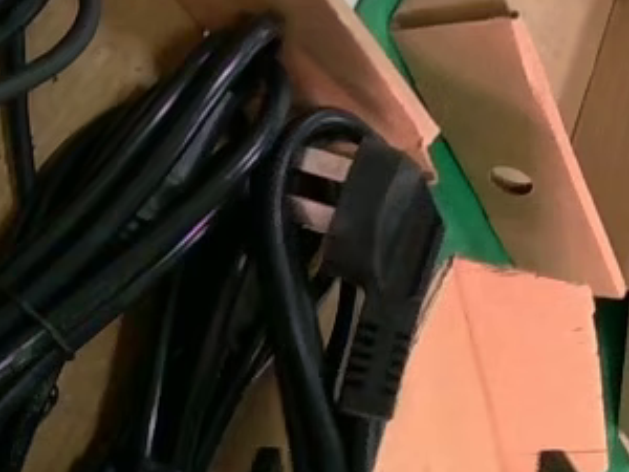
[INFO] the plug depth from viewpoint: 18.1 cm.
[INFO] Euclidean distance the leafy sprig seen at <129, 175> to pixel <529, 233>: Not visible.
